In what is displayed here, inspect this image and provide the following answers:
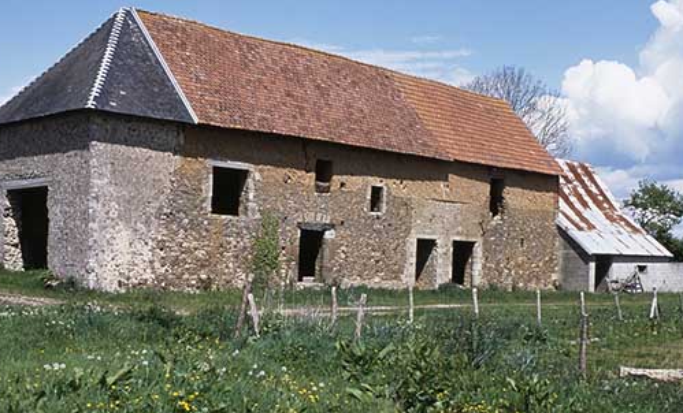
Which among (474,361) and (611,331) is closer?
(474,361)

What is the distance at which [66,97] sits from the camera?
22.0 m

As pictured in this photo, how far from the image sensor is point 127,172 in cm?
2168

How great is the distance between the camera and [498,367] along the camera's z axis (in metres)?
10.0

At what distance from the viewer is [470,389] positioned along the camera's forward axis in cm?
914

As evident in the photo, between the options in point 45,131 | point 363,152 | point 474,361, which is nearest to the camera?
point 474,361

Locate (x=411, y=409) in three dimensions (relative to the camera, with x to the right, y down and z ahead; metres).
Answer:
(0.64, 1.86, 8.60)

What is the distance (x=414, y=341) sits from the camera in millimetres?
10139

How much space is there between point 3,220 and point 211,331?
44.1 ft

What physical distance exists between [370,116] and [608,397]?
19241mm

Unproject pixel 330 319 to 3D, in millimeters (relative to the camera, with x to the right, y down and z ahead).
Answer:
(-163, 1681, 14033)

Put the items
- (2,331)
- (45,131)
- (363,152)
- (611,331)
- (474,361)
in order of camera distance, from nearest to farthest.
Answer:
(474,361) → (2,331) → (611,331) → (45,131) → (363,152)

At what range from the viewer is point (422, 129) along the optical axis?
95.7 ft

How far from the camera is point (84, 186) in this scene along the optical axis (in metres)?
21.4

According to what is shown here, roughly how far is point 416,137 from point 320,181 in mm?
3970

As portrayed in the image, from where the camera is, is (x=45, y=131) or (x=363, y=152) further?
(x=363, y=152)

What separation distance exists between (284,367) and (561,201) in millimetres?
28239

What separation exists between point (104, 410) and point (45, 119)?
16.6m

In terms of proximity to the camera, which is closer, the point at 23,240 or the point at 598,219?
the point at 23,240

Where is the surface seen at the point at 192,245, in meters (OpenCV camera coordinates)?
(-3.61, 0.94, 22.83)

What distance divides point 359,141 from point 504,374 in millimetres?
16898

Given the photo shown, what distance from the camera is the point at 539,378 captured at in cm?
950

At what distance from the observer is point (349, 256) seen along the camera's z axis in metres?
26.4
